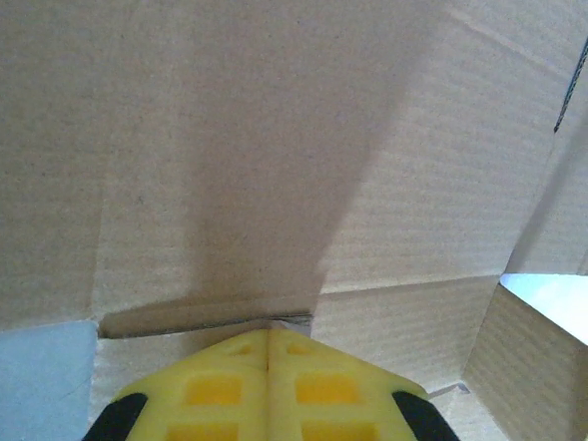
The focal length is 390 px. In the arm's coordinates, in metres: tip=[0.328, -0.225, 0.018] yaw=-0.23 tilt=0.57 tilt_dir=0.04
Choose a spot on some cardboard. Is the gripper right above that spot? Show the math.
Cardboard: pixel (247, 141)
Spot straight below the gripper: (259, 344)
Error right in the image ≈ -0.003 m
Error up in the image ≈ 0.050 m
Image right, in the arm's axes = (cos(yaw), sin(yaw)) = (cos(-0.23), sin(-0.23)) = (0.974, -0.228)
Image up, in the arm's axes = (-sin(yaw), cos(yaw)) = (0.228, 0.974)
Move = error right × image right + error up × image up = -0.003 × (0.974, -0.228) + 0.050 × (0.228, 0.974) = (0.008, 0.049) m
Goal = tip + move = (0.328, -0.225) + (0.008, 0.049) = (0.336, -0.176) m
Distance to move = √(0.008² + 0.049²) = 0.050 m
Lined up (within 0.02 m)? 0.050 ≥ 0.02, so no
